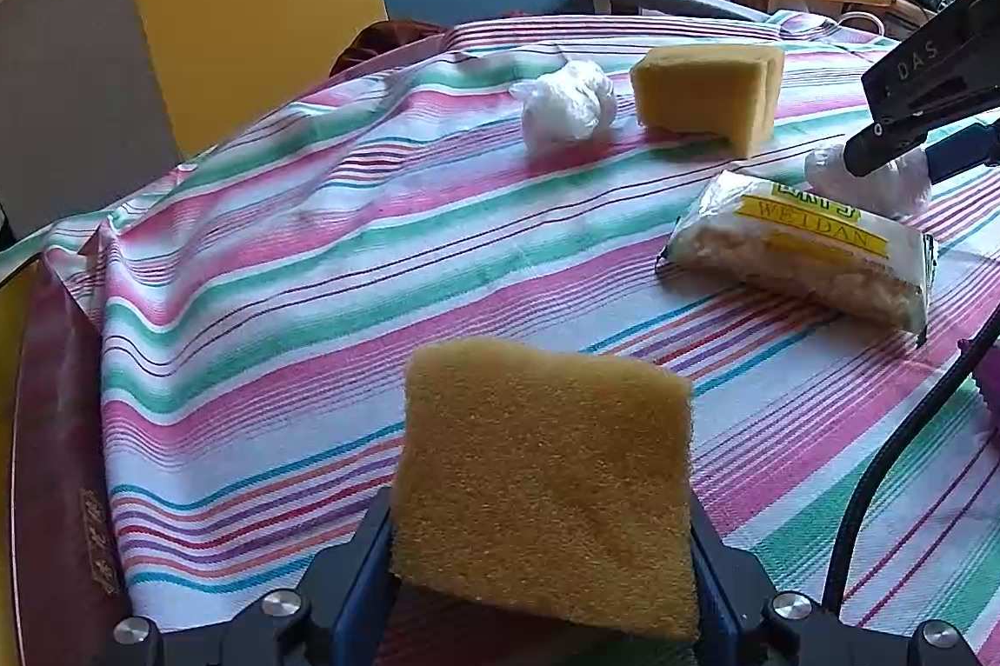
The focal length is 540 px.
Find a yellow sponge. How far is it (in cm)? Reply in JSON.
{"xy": [544, 482], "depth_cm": 9.5}
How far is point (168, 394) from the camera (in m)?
0.165
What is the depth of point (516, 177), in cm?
24.5
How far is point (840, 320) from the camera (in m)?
0.167
